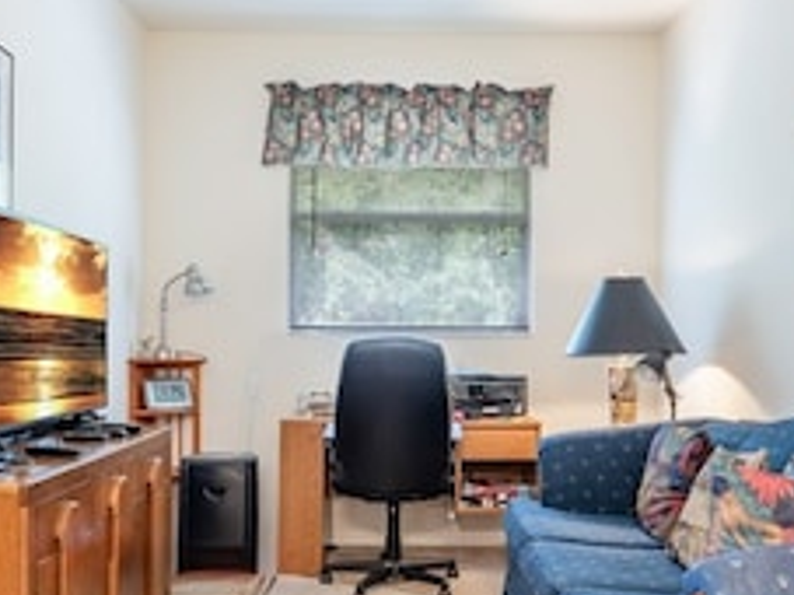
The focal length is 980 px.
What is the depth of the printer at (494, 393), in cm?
442.6
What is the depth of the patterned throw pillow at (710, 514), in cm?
250.2
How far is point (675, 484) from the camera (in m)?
2.91
